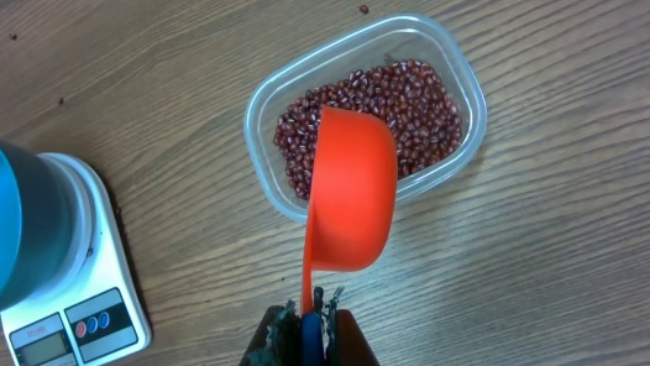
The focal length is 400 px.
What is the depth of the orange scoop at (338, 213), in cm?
12.7
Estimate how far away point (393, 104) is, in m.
0.303
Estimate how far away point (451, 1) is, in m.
0.334
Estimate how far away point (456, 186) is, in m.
0.318
